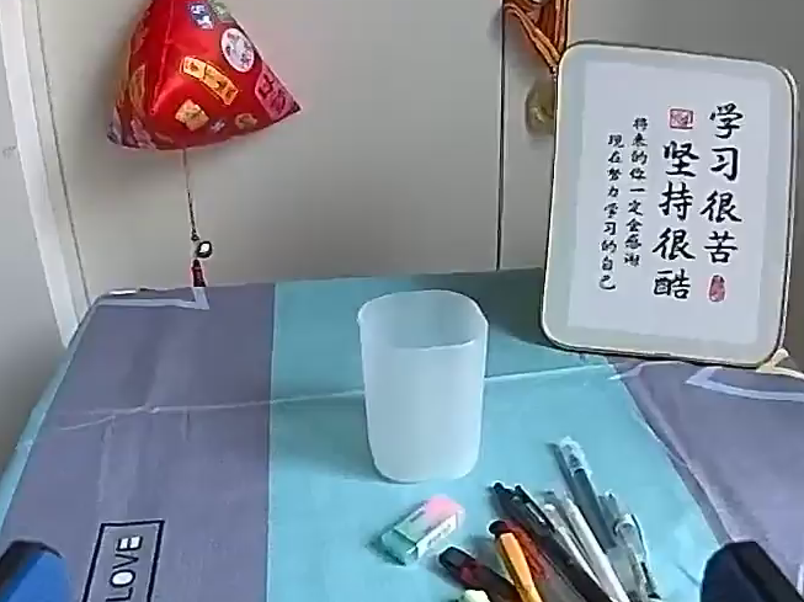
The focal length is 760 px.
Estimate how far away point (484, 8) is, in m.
0.757
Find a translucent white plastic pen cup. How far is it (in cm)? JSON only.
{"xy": [436, 425], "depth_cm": 42.4}
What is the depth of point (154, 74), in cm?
63.6
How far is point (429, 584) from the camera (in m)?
0.373
